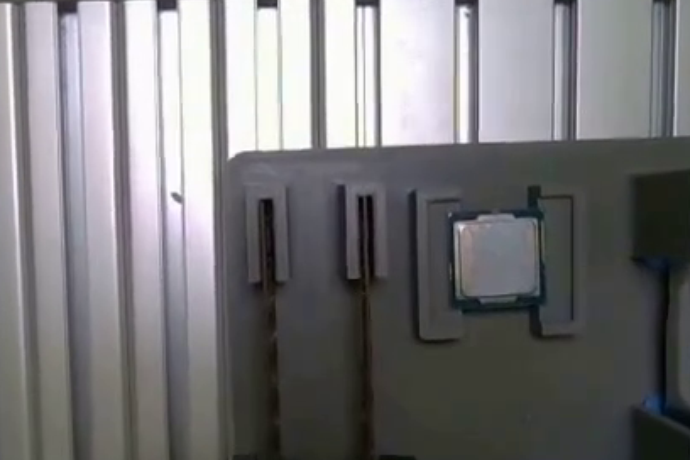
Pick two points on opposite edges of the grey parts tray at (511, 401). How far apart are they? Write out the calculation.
Physical span: about 17.2 cm
Opposite edges: (229, 364), (661, 362)
Span in the image = sqrt((661 - 229)^2 + (364 - 362)^2) = 432 px
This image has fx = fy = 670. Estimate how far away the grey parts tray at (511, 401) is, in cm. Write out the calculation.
Depth = focal length * physical span / span in the image = 670 * 17.2 / 432 = 26.7 cm
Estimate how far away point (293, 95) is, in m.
0.27
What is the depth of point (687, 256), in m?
0.23
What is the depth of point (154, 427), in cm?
27.6
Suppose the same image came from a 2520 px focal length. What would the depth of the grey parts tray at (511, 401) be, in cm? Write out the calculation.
Depth = focal length * physical span / span in the image = 2520 * 17.2 / 432 = 100.3 cm
